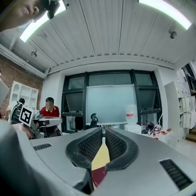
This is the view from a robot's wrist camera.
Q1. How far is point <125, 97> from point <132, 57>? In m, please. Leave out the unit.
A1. 1.36

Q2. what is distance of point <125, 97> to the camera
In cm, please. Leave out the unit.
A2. 170

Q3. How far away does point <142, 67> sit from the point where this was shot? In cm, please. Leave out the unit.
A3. 155

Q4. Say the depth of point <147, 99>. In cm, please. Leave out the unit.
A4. 159

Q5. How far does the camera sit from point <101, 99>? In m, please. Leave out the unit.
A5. 1.83

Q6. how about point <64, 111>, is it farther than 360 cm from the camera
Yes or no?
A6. no

